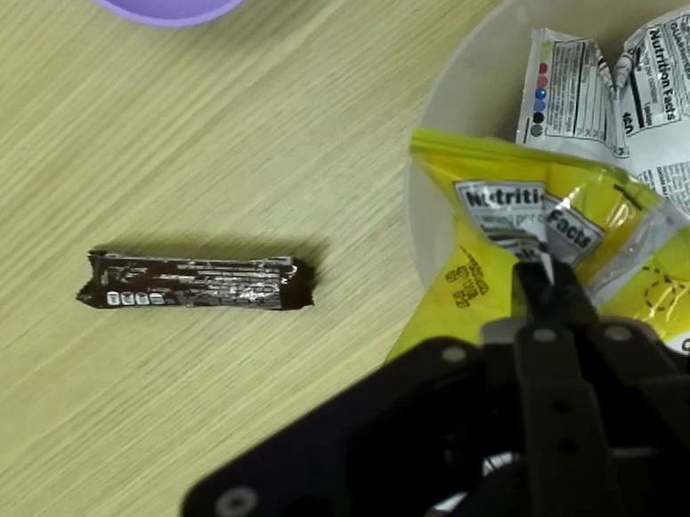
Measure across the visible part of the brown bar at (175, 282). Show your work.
True size ≈ 12.8 cm
Edges: (90, 279), (312, 287)
Size in pixels = sqrt((312 - 90)^2 + (287 - 279)^2) = 222 px
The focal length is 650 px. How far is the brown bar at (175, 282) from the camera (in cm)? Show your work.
Depth = focal length * true size / size in pixels = 650 * 12.8 / 222 = 37.5 cm
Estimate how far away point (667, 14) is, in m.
0.291
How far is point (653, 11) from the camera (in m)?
0.297
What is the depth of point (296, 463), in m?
0.092
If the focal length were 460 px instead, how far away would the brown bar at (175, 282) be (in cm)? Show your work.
Depth = focal length * true size / size in pixels = 460 * 12.8 / 222 = 26.5 cm
